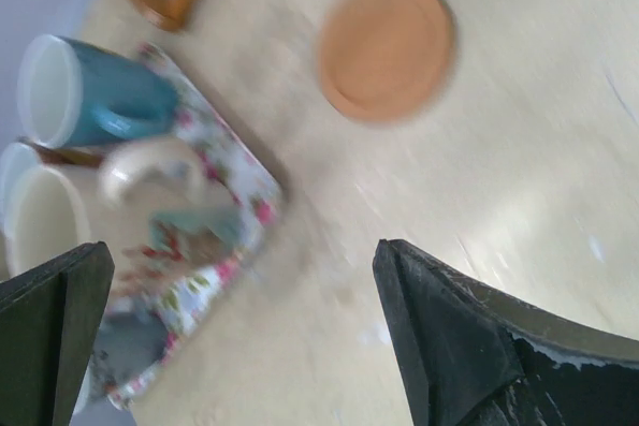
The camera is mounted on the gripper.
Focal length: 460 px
Distance from the claw tips to the floral rectangular tray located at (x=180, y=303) is estimated at 0.277 m.
To line the gripper up with the smooth tan round coaster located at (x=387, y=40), it needs to move 0.080 m to the right.
The side-to-side move that centers the gripper on the blue mug is 0.114 m to the left.
